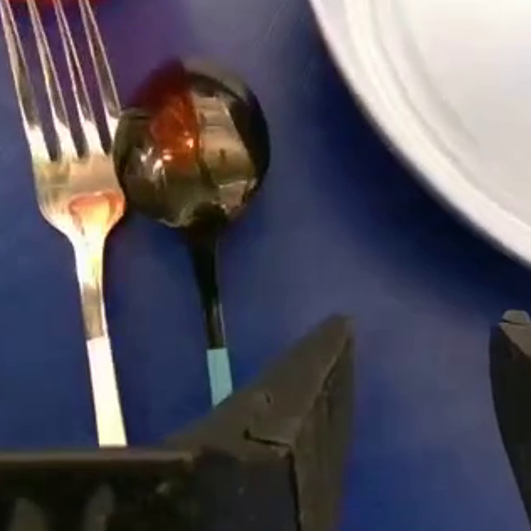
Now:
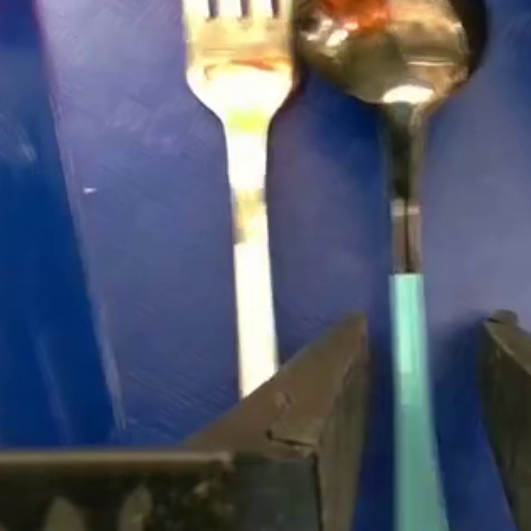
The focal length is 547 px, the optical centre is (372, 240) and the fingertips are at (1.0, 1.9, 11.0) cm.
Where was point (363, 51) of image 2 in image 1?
[178, 176]
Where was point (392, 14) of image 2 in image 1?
[205, 143]
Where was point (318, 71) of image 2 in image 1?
[142, 195]
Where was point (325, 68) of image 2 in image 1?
[148, 192]
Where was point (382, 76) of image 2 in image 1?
[192, 197]
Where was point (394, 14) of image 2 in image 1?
[206, 143]
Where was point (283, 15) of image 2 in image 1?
[111, 152]
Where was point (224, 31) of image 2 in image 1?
[64, 167]
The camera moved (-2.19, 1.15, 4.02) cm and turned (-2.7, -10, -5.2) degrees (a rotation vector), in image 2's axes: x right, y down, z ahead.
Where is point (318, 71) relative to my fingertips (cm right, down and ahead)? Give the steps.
Same point in image 1: (142, 195)
Lens distortion: small
With the camera's turn undone = (142, 195) rotated by (2.7, 10, 5.2) degrees = (252, 157)
Disparity in y = 157 − 71 = 86 px
Pixels from centre = 157 − 240 = -83 px
Depth = (focal length × move down − pixels from centre × move ahead) / disparity = (547 × 1.15 − (-83) × 4.02) / 86 = (629.05 − (-333.66)) / 86 = 962.71 / 86 = 11.2 cm
Right of the camera = (x − centre x) × depth / focal length = (318 − 372) × 11.2 / 547 = -1.1 cm
Down from the camera = (y − centre y) × depth / focal length = (71 − 240) × 11.2 / 547 = -3.5 cm
From the fingertips = (right, down, depth) − fingertips = (-1.1, -3.5, 11.2) − (1.0, 1.9, 11.0) = (-2.1, -5.4, 0.2) cm
Is that point where the fingertips would close? no
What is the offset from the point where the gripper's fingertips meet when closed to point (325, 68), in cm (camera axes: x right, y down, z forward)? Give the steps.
Same point in image 1: (148, 192)
Lens distortion: small
With the camera's turn undone = (148, 192) rotated by (2.7, 10, 5.2) degrees = (258, 154)
Disparity in y = 154 − 68 = 86 px
Pixels from centre = 154 − 240 = -86 px
Depth = (focal length × move down − pixels from centre × move ahead) / disparity = (547 × 1.15 − (-86) × 4.02) / 86 = (629.05 − (-345.72)) / 86 = 974.77 / 86 = 11.3 cm
Right of the camera = (x − centre x) × depth / focal length = (325 − 372) × 11.3 / 547 = -1.0 cm
Down from the camera = (y − centre y) × depth / focal length = (68 − 240) × 11.3 / 547 = -3.6 cm
From the fingertips = (right, down, depth) − fingertips = (-1.0, -3.6, 11.3) − (1.0, 1.9, 11.0) = (-2.0, -5.5, 0.3) cm
Is that point where the fingertips would close? no
